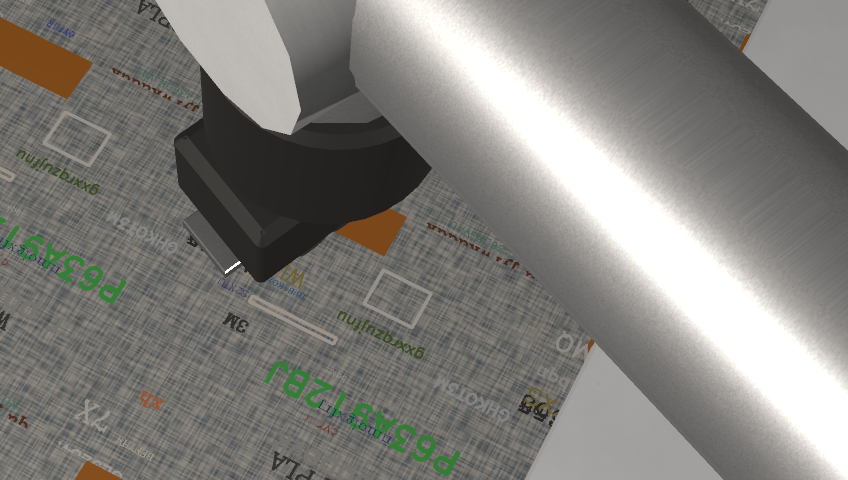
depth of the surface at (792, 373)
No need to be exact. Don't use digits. Thirty centimetres.
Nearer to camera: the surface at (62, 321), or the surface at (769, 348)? The surface at (769, 348).
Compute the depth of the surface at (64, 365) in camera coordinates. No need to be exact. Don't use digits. One hundred fifty-three centimetres.
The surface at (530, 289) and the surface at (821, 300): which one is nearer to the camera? The surface at (821, 300).
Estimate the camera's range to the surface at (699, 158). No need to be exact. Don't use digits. Thirty-two centimetres.
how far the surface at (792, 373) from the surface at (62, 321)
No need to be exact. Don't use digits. One hundred thirty centimetres.
